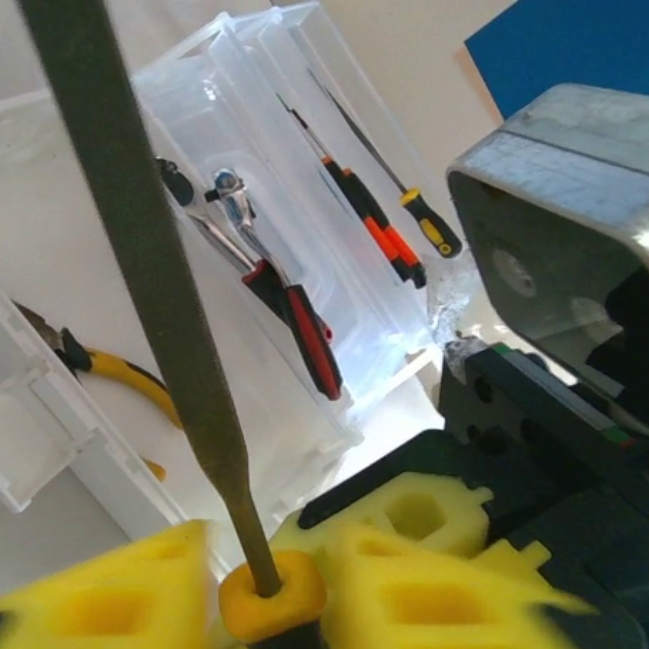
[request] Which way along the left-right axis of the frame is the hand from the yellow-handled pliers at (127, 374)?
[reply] right
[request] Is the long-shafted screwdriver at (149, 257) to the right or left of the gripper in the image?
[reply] left
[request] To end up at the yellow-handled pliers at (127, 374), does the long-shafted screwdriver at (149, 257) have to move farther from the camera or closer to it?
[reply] farther
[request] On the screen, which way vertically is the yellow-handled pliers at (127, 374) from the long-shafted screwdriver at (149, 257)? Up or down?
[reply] down
